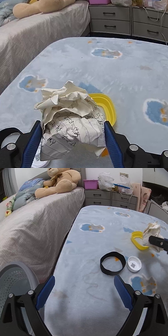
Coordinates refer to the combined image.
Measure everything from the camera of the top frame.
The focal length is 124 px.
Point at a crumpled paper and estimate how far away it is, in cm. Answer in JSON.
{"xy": [70, 118], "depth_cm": 10.8}
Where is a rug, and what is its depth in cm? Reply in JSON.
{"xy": [153, 82], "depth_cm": 22.1}
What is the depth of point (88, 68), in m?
0.288
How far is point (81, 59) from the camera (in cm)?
32.4
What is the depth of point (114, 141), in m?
0.081
